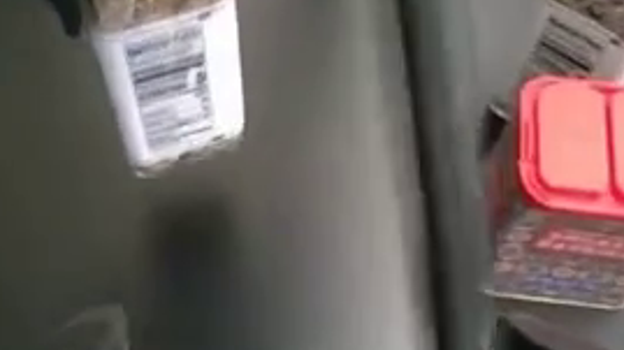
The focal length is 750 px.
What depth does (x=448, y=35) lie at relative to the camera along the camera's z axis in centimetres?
37.8

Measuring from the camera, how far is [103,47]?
0.21 m

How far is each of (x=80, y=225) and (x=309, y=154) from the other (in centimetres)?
10.6

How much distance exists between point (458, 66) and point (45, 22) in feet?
0.67

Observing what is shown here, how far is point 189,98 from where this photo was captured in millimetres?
237

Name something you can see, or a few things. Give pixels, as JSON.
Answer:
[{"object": "cable", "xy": [423, 137]}]

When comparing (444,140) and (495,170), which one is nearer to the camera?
(495,170)

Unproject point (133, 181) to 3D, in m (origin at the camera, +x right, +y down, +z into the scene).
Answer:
(-0.080, 0.003, 0.330)

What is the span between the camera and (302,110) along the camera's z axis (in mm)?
353

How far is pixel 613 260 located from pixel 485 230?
0.04 m

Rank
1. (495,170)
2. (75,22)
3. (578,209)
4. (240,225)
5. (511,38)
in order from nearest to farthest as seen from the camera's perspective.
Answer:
(75,22) → (578,209) → (495,170) → (240,225) → (511,38)

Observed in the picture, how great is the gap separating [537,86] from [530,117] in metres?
0.01

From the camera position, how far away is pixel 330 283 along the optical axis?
1.020ft

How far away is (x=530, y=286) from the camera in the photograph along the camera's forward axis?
30.0cm

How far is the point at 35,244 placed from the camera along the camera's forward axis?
31.2 centimetres

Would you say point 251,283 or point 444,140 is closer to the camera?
point 251,283

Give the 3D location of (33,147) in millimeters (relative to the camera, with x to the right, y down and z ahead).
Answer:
(-128, -13, 336)

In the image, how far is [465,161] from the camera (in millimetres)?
343
